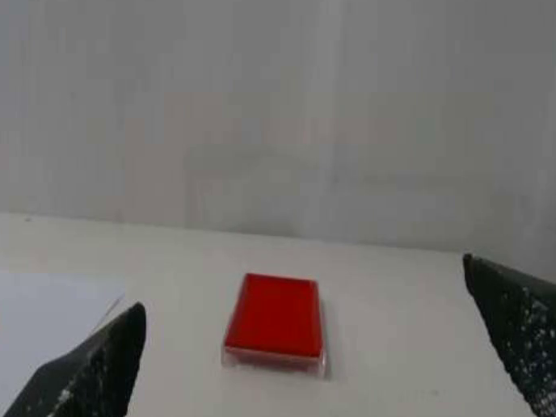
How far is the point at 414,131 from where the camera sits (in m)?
0.591

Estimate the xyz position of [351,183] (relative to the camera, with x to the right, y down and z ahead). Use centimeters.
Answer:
(11.6, -3.0, 61.9)

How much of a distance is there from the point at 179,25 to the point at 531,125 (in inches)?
20.47

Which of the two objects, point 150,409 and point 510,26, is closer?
point 150,409

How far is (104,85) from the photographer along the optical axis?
1.944 ft

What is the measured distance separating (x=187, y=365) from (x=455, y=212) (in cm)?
46.0

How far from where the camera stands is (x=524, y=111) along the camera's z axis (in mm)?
561

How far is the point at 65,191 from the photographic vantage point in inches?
24.60

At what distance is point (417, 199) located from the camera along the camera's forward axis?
2.014 ft

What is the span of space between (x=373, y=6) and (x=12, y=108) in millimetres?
547

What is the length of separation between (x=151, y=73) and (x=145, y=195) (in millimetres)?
142

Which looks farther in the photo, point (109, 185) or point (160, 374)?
point (109, 185)

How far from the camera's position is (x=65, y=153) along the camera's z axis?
613 millimetres

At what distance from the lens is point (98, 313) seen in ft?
1.337

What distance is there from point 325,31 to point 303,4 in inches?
1.63

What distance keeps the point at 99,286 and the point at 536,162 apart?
61.3cm

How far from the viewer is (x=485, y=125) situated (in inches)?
22.42

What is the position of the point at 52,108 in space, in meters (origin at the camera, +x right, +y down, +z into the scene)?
(-0.343, -0.114, 0.599)

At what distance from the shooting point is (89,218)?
63.2cm

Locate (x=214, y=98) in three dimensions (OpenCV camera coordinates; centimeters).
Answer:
(-9.6, -12.4, 59.8)
